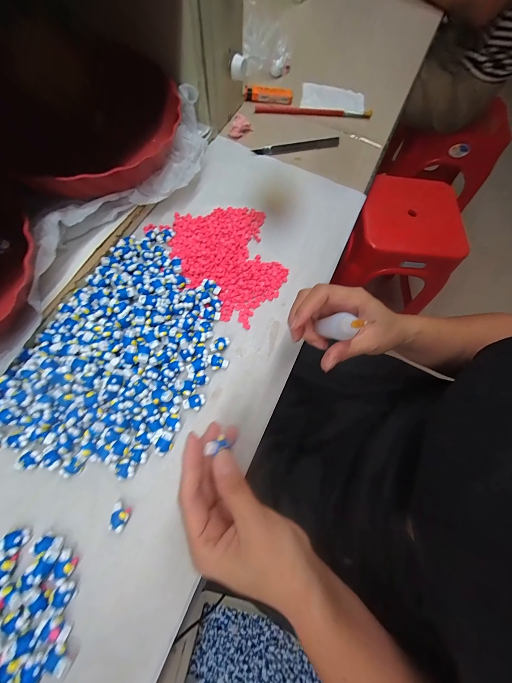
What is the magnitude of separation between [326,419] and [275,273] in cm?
21.0

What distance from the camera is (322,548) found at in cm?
30.2

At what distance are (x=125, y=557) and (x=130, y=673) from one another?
72mm

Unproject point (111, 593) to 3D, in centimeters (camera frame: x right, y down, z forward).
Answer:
(-11.8, 20.6, 21.7)

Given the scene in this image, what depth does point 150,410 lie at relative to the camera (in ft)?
0.81

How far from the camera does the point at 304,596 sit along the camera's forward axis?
16.9cm

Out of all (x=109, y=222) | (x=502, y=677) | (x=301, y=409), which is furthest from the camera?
(x=301, y=409)

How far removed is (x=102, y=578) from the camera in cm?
22.0

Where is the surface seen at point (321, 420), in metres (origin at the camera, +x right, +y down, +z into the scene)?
(0.091, 0.111, 0.370)

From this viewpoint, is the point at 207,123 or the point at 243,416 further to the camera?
the point at 207,123

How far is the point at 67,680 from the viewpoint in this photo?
0.19 m

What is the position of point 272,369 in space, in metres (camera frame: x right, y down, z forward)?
(0.018, 0.031, 0.291)

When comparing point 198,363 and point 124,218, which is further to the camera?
point 124,218

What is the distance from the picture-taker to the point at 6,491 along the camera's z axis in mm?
230

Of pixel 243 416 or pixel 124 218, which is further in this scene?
pixel 124 218

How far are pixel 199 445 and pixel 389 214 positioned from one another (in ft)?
2.46

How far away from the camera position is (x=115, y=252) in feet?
1.01

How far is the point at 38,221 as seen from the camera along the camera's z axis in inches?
10.89

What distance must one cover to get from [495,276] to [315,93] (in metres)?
1.78

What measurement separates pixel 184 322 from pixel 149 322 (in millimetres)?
36

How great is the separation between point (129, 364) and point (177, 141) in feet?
1.01

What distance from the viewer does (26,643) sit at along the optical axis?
0.632 feet

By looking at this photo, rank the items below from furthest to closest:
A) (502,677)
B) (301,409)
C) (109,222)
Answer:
(301,409), (109,222), (502,677)
